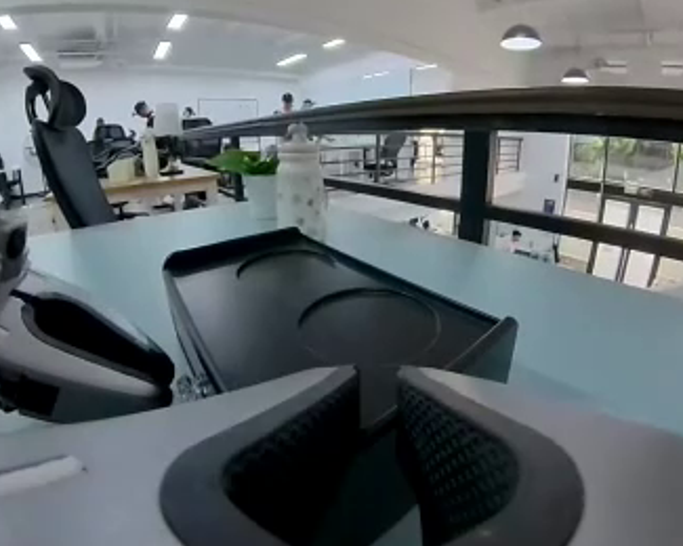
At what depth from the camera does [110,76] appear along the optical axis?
3987mm

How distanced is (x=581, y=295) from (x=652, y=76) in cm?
632.6

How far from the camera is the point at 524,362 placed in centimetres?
25.2

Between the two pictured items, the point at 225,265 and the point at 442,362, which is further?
the point at 225,265

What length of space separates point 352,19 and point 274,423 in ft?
13.855

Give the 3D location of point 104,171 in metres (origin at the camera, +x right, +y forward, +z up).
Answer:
(-1.399, 1.576, 0.528)

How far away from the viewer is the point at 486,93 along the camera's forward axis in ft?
1.609

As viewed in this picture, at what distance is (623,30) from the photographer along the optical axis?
2871 millimetres

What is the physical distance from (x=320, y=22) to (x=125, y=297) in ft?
12.308

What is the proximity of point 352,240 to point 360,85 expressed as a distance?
533.6 centimetres

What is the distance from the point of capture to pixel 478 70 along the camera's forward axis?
4559 mm

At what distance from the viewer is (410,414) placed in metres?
0.102

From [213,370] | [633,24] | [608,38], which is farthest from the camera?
[608,38]

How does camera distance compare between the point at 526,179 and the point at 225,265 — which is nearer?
the point at 225,265

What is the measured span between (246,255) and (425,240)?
0.364m

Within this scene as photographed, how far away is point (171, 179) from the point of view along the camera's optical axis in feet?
4.719

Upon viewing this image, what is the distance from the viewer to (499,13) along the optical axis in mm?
3828

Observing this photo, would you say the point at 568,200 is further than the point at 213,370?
Yes

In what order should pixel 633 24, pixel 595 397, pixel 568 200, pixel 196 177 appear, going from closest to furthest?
pixel 595 397
pixel 196 177
pixel 633 24
pixel 568 200

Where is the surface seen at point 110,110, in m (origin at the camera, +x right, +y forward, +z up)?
(-3.961, 4.281, 2.510)

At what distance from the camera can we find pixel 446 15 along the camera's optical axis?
3667mm

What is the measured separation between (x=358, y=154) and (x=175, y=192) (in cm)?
340.8

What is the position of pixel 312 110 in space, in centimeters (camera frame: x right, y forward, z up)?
(-10.5, 93.8, 52.2)
